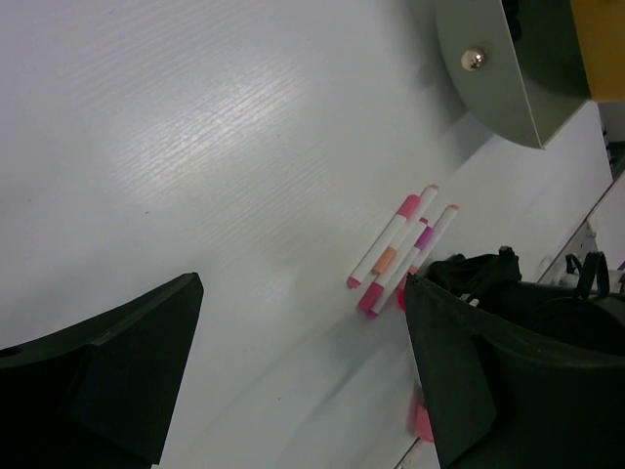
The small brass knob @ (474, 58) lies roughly 12.8 in from the fingertips.
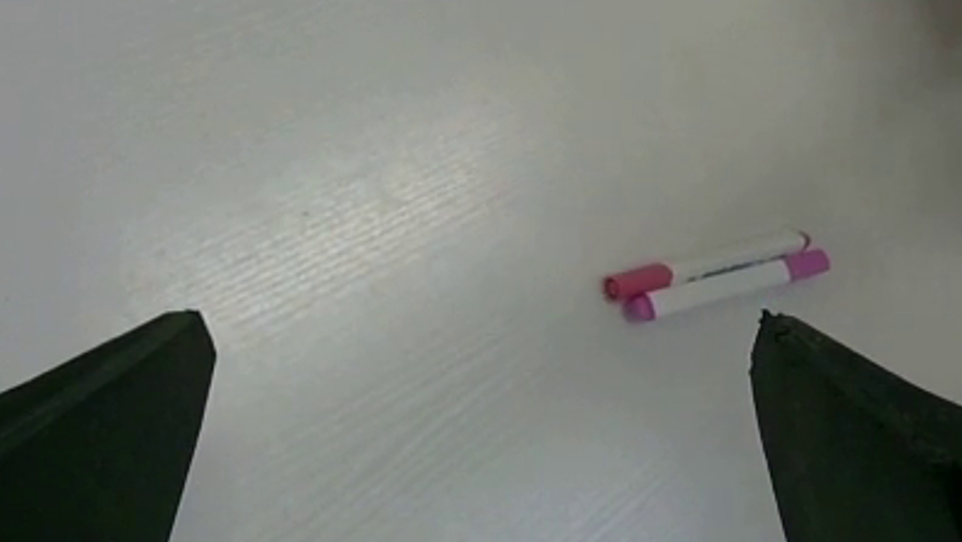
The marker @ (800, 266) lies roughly 14.3 in from the fingertips.
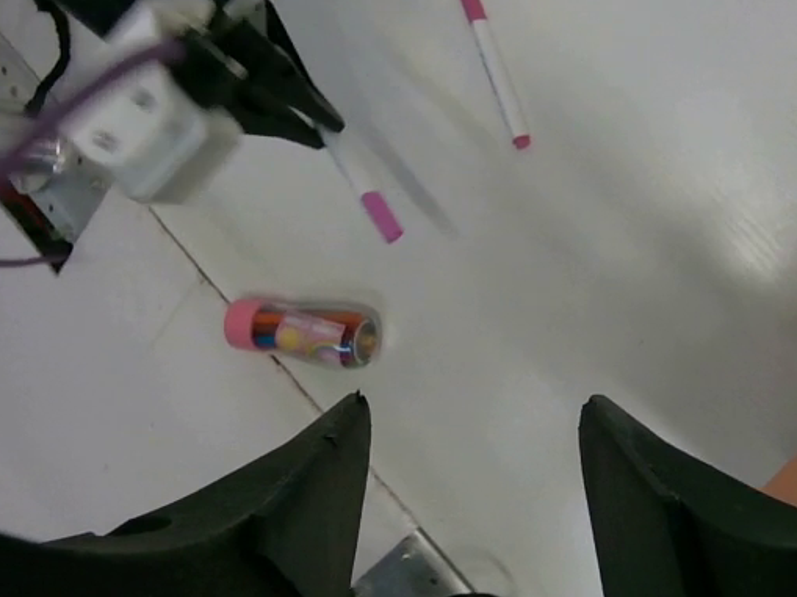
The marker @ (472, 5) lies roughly 14.5 in from the fingertips.
